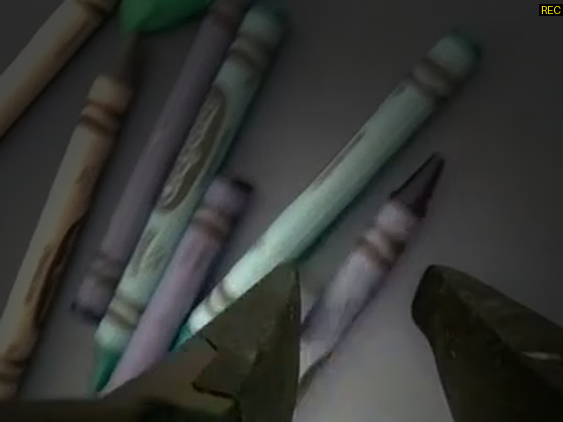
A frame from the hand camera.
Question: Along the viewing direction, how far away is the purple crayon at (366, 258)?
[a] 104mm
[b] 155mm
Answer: a

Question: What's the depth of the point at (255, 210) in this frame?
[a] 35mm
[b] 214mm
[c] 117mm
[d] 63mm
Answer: c

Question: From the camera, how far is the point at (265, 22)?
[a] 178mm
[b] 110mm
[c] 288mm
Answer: b

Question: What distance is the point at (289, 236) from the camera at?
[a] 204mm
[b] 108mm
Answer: b

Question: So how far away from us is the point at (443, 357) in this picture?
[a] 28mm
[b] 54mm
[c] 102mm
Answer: c

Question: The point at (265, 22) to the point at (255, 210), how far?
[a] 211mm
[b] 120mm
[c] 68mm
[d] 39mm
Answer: d

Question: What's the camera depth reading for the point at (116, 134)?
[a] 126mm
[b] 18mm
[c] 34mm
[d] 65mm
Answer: a

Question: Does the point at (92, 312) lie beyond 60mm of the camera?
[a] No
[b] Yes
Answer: b

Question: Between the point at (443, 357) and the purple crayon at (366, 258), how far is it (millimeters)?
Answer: 24mm.

